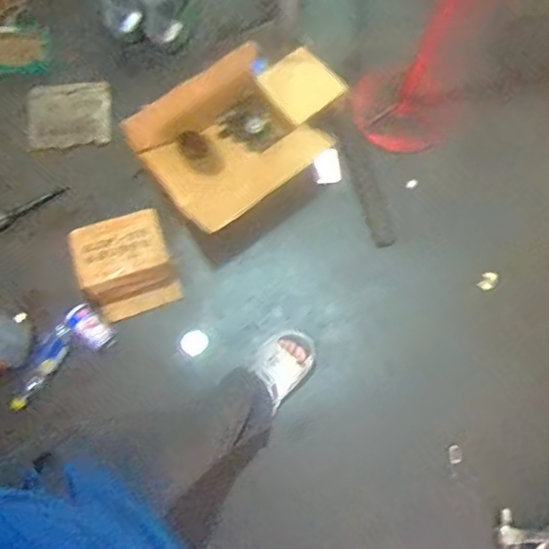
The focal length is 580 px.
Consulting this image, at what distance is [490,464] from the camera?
59.09 inches

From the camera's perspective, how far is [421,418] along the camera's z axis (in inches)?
62.10

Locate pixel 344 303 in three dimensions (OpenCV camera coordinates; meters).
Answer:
(0.195, 0.081, 1.620)

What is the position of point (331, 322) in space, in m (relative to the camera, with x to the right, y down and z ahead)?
(0.160, 0.133, 1.617)

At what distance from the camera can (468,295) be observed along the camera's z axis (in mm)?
1679

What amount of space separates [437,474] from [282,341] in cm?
54.5

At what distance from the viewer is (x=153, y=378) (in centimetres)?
159.9

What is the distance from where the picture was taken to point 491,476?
4.887ft

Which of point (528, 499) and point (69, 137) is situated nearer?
point (528, 499)

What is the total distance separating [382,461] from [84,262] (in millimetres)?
952

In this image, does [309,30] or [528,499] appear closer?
[528,499]

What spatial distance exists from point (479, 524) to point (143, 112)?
53.04 inches

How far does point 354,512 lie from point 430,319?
56.3 cm

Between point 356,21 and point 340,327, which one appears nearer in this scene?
point 340,327

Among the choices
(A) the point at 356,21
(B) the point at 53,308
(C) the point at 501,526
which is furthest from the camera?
(A) the point at 356,21

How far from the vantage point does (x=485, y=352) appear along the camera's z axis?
5.336 feet

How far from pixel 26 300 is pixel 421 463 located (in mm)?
1191

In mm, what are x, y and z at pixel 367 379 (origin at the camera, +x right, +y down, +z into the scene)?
(258, 290, 1607)

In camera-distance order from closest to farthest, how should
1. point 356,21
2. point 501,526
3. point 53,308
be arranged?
point 501,526 < point 53,308 < point 356,21

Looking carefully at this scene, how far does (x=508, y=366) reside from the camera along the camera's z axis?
5.277ft

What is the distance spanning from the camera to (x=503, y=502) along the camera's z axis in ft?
4.76

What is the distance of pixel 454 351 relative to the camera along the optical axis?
1.62m

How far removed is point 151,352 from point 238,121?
71.6 centimetres
